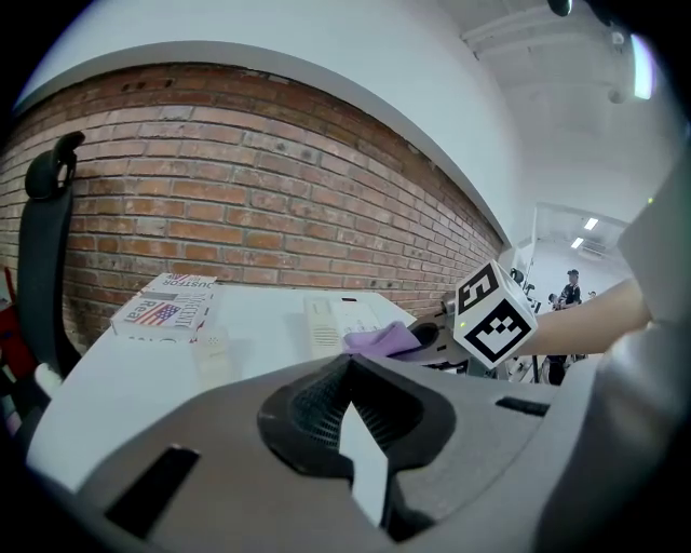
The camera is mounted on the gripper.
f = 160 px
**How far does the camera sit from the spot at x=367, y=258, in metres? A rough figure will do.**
0.68 metres, roughly.

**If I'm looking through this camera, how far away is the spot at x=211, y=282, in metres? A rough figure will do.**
It's about 0.36 metres away.

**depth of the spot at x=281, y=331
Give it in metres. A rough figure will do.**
0.32 metres or so.

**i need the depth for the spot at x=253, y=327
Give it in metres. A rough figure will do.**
Looks like 0.30 metres.

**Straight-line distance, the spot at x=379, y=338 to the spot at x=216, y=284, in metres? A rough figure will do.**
I'd say 0.50 metres.

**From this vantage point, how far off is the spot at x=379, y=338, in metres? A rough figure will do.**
0.22 metres.

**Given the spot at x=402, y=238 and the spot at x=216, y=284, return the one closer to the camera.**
Pretty sure it's the spot at x=216, y=284.

